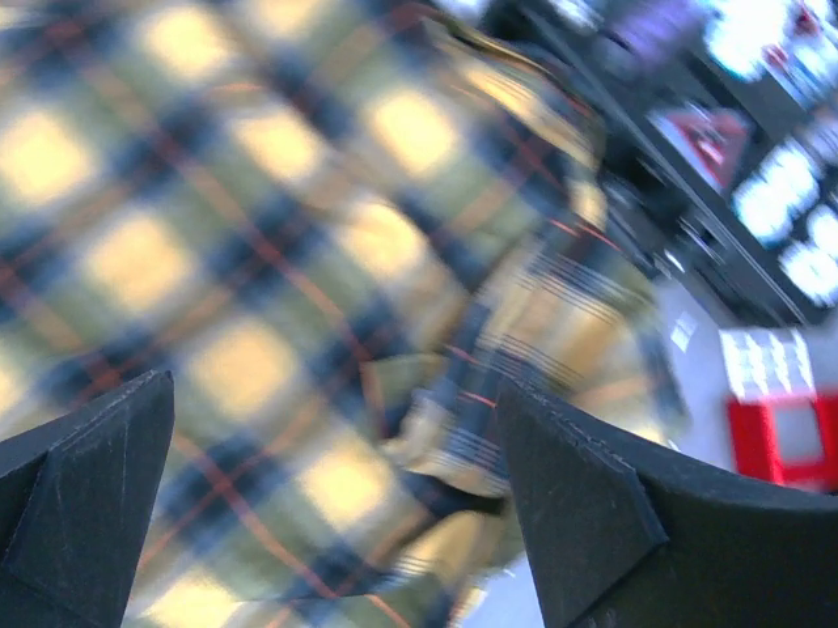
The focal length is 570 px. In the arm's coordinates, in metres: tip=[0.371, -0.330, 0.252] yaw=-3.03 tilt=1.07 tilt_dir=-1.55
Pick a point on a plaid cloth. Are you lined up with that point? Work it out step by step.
Plaid cloth: at (255, 195)
Going straight down, the gripper lands at: (282, 411)
Gap right in the image: about -0.021 m
Gap up in the image: about 0.146 m
Image right, in the arm's axes = (cos(yaw), sin(yaw)) = (cos(-3.03), sin(-3.03)) = (-0.994, -0.111)
Image up, in the arm's axes = (-sin(yaw), cos(yaw)) = (0.111, -0.994)
Move = gap right * image right + gap up * image up = -0.021 * (-0.994, -0.111) + 0.146 * (0.111, -0.994) = (0.037, -0.143) m
Target = tip + move = (0.371, -0.330) + (0.037, -0.143) = (0.408, -0.473) m
Length of the move = sqrt(0.037^2 + (-0.143)^2) = 0.148 m
Lined up (within 0.02 m)? 0.148 >= 0.02, so no
